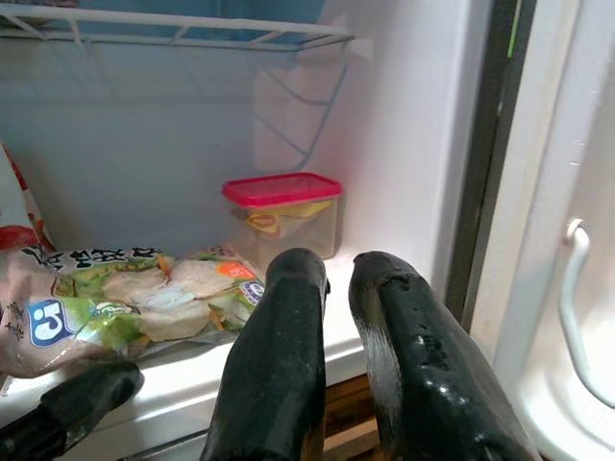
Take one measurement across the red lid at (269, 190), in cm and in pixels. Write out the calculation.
Real size ~ 10.0 cm
Opposite edges: (225, 196), (338, 182)
Size in the image = sqrt((338 - 225)**2 + (196 - 182)**2) = 114 px
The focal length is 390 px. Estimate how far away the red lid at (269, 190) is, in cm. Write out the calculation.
Distance from the camera = focal length * real size / size in the image = 390 * 10.0 / 114 = 34.2 cm
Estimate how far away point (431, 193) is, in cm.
24.2
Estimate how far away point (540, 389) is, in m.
0.158
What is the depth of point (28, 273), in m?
0.229
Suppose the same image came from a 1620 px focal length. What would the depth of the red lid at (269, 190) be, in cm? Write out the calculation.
Distance from the camera = focal length * real size / size in the image = 1620 * 10.0 / 114 = 142.1 cm
